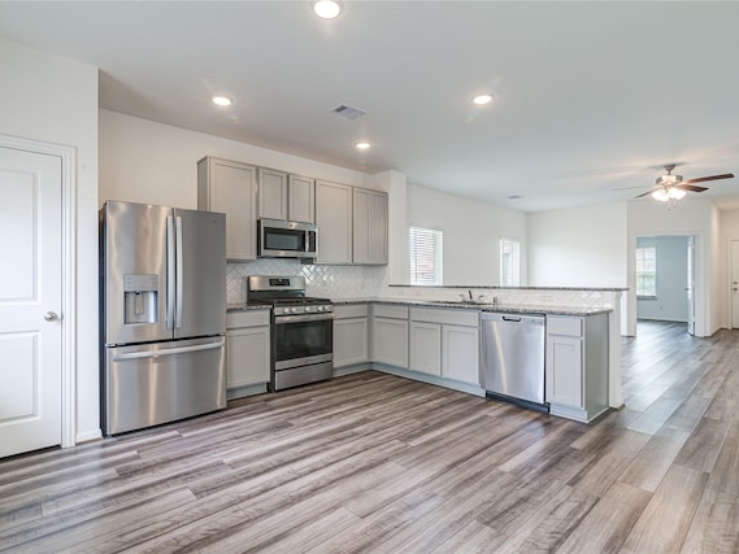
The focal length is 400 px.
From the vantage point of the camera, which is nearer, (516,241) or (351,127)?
(351,127)

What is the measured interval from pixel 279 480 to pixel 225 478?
13.1 inches

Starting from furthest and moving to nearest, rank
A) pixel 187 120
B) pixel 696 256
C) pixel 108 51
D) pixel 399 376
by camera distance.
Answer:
pixel 696 256
pixel 399 376
pixel 187 120
pixel 108 51

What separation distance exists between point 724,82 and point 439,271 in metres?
4.47

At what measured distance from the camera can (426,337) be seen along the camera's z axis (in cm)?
444

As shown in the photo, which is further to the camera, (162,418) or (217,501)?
(162,418)

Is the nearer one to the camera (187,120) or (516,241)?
(187,120)

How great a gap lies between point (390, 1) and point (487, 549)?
2780 mm

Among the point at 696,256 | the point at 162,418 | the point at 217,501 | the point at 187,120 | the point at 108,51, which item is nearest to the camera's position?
the point at 217,501

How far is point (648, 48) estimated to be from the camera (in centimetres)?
262

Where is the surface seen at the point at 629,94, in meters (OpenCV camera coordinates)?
(2.11, -1.49, 3.28)

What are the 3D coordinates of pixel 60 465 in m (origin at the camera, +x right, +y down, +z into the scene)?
(-1.97, 1.20, 2.48)

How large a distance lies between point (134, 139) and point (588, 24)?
12.3 feet

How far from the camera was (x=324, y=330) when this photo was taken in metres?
4.46

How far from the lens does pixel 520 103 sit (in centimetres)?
344

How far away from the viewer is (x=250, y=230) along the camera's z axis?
161 inches

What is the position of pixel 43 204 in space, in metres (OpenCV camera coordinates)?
(-2.24, -0.50, 2.66)

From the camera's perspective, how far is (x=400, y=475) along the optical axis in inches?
95.3

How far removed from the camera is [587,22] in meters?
2.36

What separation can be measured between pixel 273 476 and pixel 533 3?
3095 mm

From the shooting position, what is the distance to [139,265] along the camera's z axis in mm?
2998

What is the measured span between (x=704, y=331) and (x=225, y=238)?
350 inches

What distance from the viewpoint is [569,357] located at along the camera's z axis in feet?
11.0
